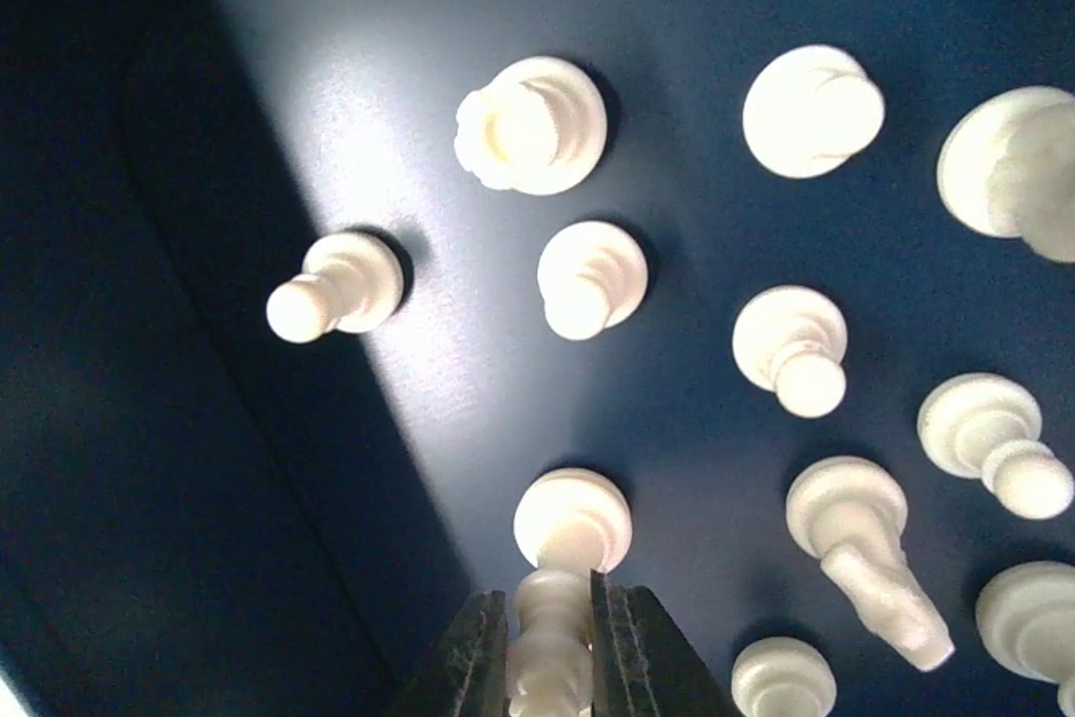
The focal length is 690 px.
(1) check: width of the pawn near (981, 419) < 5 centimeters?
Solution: Yes
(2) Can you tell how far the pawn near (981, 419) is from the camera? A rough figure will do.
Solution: It's roughly 4 inches from the lens.
